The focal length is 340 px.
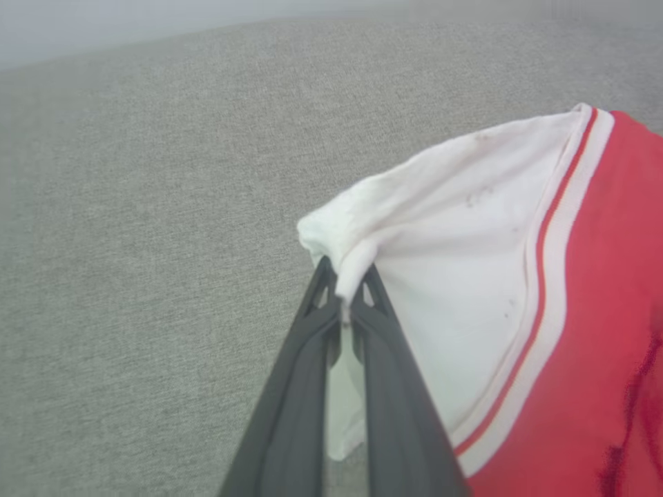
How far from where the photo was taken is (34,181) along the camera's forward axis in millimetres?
238

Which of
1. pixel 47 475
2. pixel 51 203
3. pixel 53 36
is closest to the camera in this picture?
pixel 47 475

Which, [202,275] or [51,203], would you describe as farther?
[51,203]

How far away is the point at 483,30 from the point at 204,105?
25.6 cm

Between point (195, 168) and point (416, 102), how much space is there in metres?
0.165

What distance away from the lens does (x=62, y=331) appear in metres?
0.189

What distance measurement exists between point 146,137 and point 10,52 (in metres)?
0.380

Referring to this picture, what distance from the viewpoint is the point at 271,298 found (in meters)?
0.188

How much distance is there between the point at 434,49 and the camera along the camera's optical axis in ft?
0.918

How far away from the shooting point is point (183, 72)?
0.283 m

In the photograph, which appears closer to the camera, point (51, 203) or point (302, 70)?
point (51, 203)

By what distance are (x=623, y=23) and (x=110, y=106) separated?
1.582 ft

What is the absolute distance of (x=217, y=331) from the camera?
183 mm

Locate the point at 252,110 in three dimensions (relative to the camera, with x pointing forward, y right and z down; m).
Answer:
(0.253, -0.058, -0.102)

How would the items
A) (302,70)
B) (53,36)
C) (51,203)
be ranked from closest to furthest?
(51,203) → (302,70) → (53,36)

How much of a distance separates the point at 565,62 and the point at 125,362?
15.15 inches

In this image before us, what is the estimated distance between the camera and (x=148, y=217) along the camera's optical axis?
21.6cm

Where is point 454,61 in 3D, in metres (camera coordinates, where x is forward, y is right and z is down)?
(0.271, 0.104, -0.159)

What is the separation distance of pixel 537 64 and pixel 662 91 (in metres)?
0.108

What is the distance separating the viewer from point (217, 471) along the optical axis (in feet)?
0.524

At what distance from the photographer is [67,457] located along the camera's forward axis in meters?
0.165

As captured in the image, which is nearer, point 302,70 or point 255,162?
point 255,162

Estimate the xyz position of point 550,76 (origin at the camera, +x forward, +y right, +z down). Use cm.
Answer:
(25.7, 18.1, -14.3)
